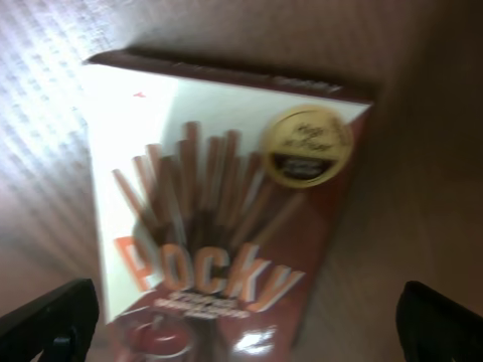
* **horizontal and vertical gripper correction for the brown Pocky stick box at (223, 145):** 1 cm left; 4 cm up
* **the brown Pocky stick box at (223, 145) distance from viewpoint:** 9 cm
